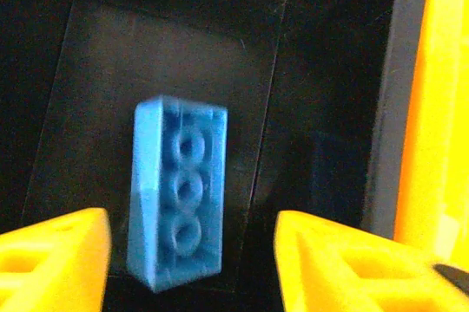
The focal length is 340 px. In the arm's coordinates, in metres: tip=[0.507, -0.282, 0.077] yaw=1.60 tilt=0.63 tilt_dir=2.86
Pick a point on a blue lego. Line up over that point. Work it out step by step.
Blue lego: at (178, 191)
Spot straight below the gripper: (176, 209)
Gap right in the picture ≈ 0.001 m
Gap up in the picture ≈ 0.006 m
Picture right, in the arm's axes = (cos(yaw), sin(yaw)) = (cos(1.60), sin(1.60)) = (-0.029, 1.000)
Picture up, in the arm's axes = (-sin(yaw), cos(yaw)) = (-1.000, -0.029)
Move = gap right × picture right + gap up × picture up = 0.001 × (-0.029, 1.000) + 0.006 × (-1.000, -0.029) = (-0.006, 0.001) m
Goal = tip + move = (0.507, -0.282) + (-0.006, 0.001) = (0.501, -0.281) m
Length of the move = √((-0.006)² + 0.001²) = 0.006 m
Already lined up (within 0.02 m)? 0.006 < 0.02, so yes
